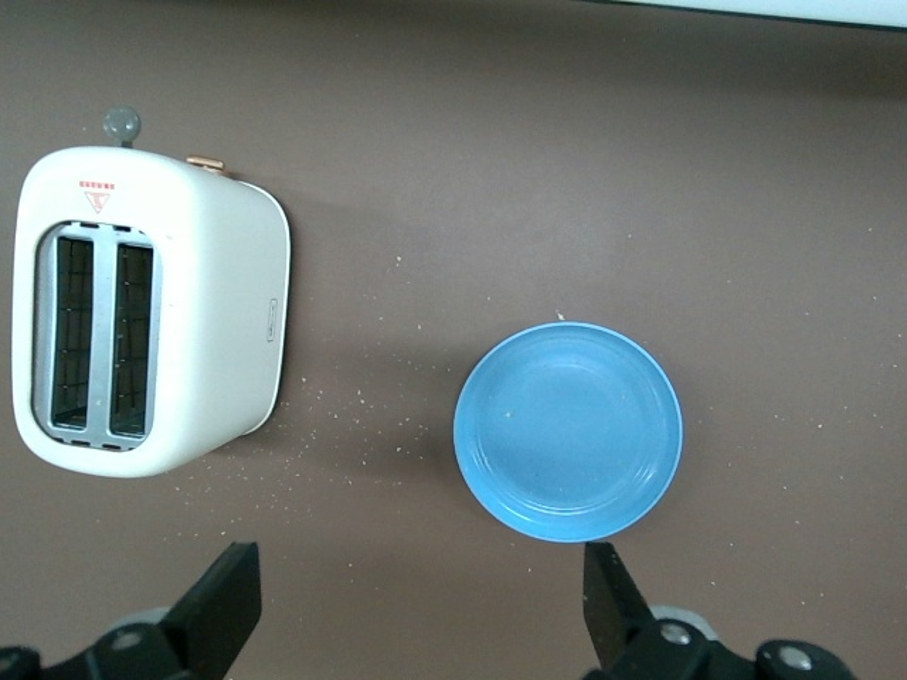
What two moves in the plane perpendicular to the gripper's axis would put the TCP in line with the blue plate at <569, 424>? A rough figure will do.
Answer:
It's 11 centimetres to the right and 4 centimetres down.
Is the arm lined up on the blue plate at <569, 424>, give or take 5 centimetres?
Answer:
No.
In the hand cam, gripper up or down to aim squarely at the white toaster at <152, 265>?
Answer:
Up, in the camera frame.
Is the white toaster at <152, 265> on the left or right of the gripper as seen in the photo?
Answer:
That's left.
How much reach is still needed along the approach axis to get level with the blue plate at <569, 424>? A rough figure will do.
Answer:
Looks like 33 centimetres.
